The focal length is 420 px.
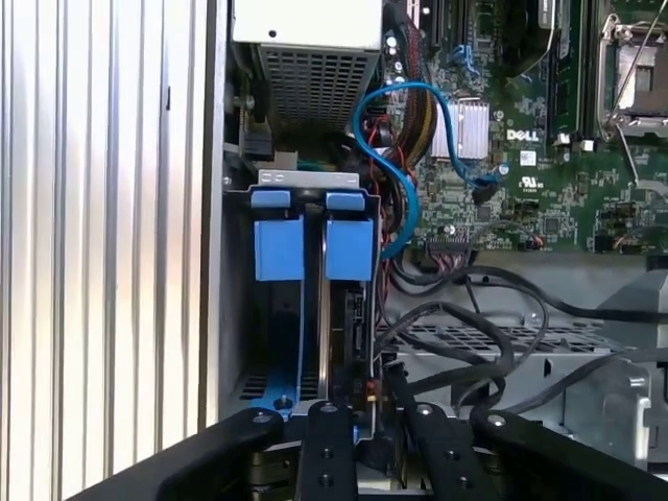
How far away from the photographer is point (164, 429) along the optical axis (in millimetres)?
327

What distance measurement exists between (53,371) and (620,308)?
42.1 centimetres

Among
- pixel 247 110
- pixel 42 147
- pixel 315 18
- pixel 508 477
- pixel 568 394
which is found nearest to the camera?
pixel 508 477

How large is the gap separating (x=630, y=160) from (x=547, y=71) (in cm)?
10.1

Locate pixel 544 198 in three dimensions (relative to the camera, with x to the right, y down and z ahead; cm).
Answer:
(17.0, -4.6, 33.1)

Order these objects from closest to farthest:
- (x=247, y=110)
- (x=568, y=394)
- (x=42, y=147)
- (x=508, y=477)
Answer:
(x=508, y=477), (x=247, y=110), (x=568, y=394), (x=42, y=147)

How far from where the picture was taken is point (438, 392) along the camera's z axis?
243mm

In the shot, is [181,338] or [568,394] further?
[181,338]

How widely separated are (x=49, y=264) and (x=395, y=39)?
30.5 cm

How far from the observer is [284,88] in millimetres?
215

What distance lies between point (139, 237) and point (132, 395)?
12.5 centimetres

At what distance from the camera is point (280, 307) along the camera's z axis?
32.0 centimetres

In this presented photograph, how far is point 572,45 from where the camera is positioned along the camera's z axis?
0.31 m

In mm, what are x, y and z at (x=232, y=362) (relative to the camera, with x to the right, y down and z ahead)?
(-55, 59, 227)

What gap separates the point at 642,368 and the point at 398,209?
147 mm

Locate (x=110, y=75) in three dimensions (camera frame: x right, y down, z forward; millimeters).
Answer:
(-174, -141, 318)

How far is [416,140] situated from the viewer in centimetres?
25.8

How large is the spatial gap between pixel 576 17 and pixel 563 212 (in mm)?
147

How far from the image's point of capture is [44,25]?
12.31 inches

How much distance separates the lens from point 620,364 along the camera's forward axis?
209mm

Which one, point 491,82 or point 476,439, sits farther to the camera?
point 491,82

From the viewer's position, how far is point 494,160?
322 mm

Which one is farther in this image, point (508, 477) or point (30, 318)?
point (30, 318)
